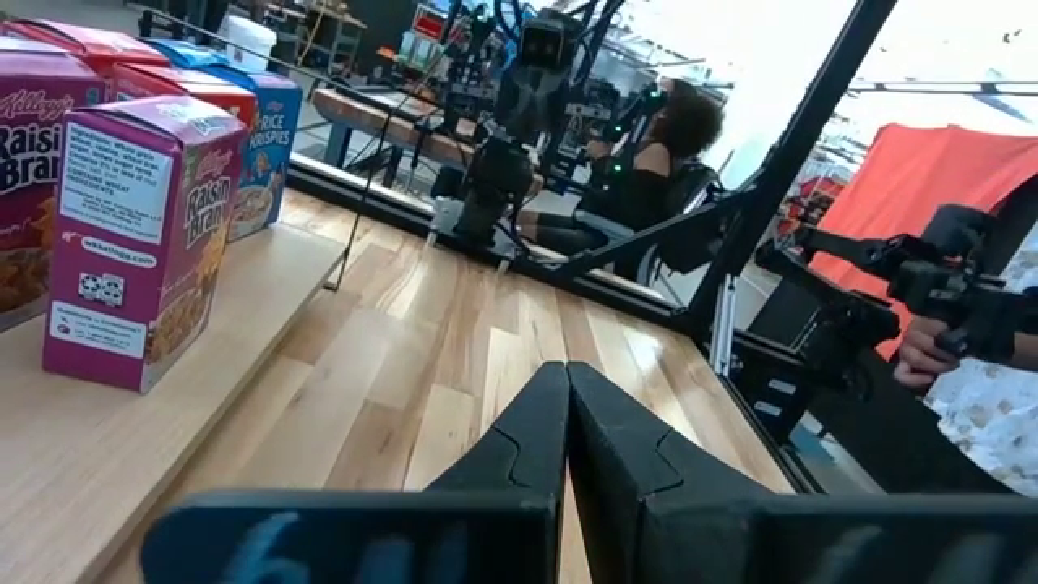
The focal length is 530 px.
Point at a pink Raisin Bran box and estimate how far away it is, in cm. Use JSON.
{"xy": [153, 148], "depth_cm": 20.1}
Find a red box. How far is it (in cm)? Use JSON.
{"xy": [138, 80], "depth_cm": 28.9}
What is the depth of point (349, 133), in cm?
176.7
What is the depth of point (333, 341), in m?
0.428
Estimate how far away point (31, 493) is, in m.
0.187
